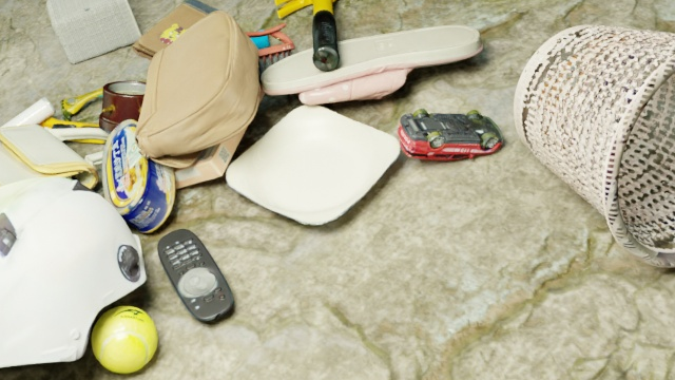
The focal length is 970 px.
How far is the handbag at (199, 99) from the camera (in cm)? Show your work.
Opposite edges: (195, 23), (195, 161)
Actual size across the view ≈ 16.2 cm
Apparent size = 161 - 23 = 138 px
Distance = focal length × actual size / apparent size = 970 × 16.2 / 138 = 113.9 cm
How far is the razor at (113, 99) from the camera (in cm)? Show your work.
Opposite edges: (61, 102), (142, 102)
Actual size across the view ≈ 11.0 cm
Apparent size = 142 - 61 = 81 px
Distance = focal length × actual size / apparent size = 970 × 11.0 / 81 = 131.7 cm
